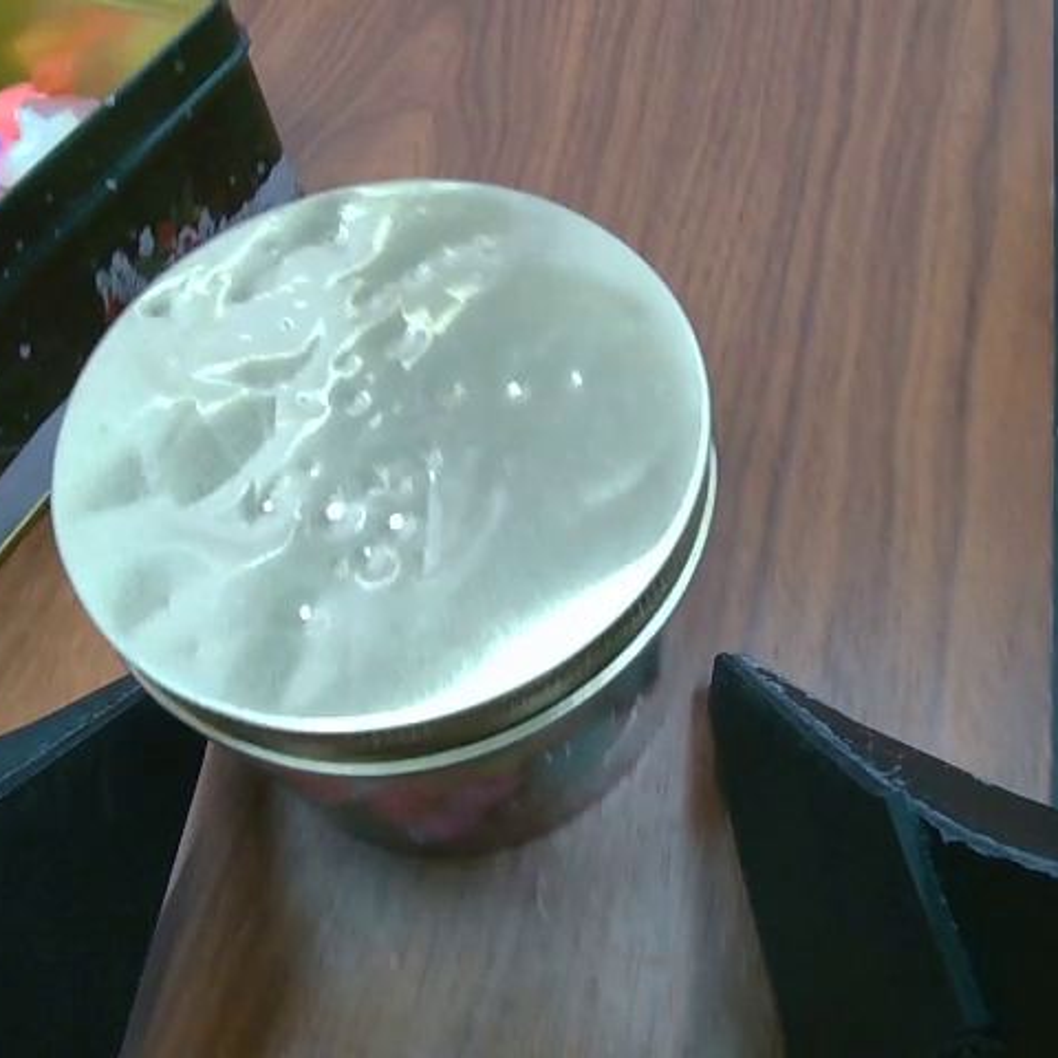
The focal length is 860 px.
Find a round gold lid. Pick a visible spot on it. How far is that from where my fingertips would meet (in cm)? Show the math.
Where the fingertips would meet: at (462, 678), depth ≈ 14.8 cm
Round gold lid: at (380, 457), depth ≈ 9.9 cm
Forward = object depth - fingertip depth = 9.9 - 14.8 = -4.9 cm
Right of the fingertips ≈ -0.7 cm
Down from the fingertips ≈ -3.3 cm
Distance = √(forward² + right² + down²) = √((-4.9)² + (-0.7)² + (-3.3)²) = 5.9 cm
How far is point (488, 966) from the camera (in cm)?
13.5
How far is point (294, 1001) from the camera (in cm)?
13.6
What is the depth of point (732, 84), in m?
0.238
